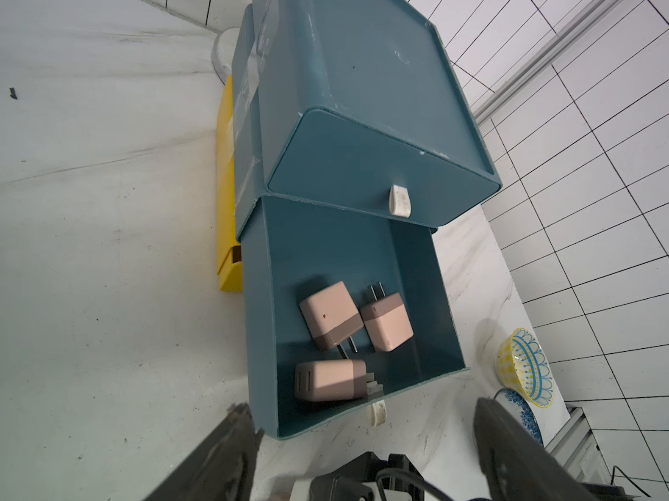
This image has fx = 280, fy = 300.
measured depth of the spot at x=39, y=472: 20 cm
lens-to-spot at x=163, y=304 distance: 27 cm
farther from viewpoint the spot at x=591, y=168 vs the spot at x=216, y=469: the spot at x=591, y=168
